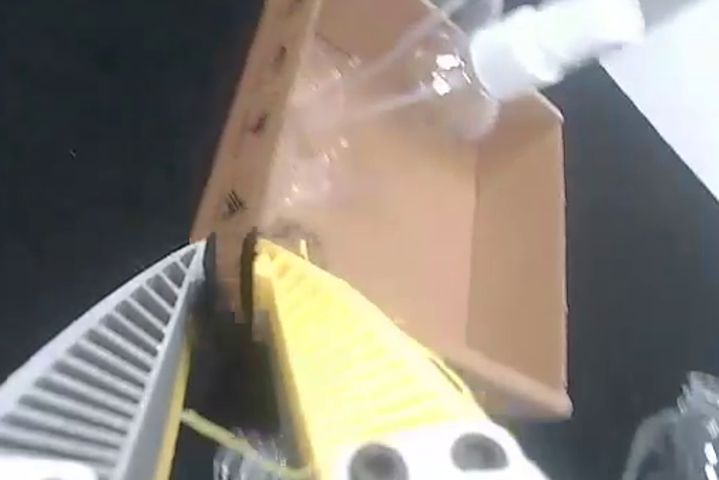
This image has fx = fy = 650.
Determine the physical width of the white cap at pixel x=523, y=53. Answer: About 0.021 metres.
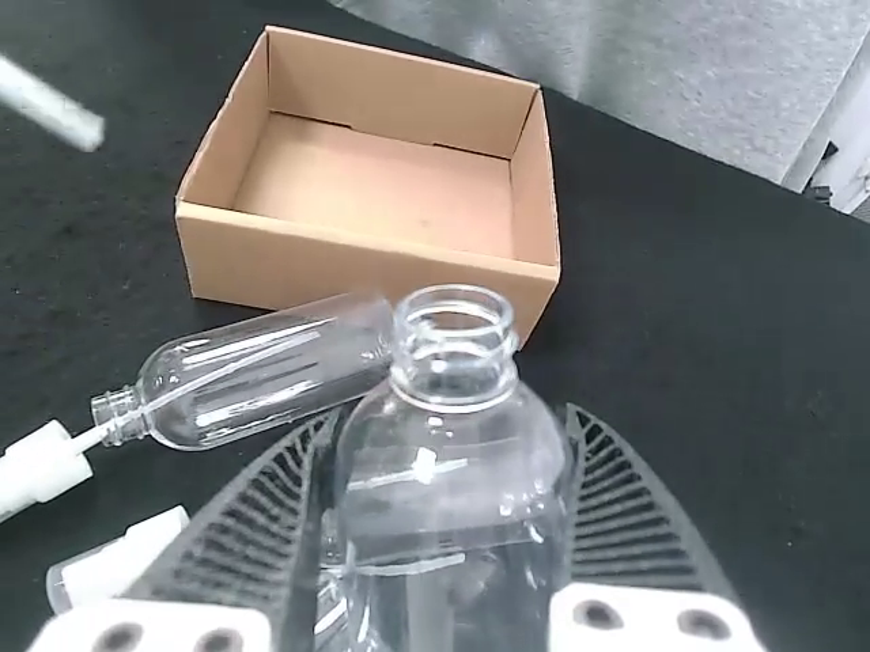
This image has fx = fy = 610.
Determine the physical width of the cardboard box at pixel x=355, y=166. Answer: About 0.153 metres.
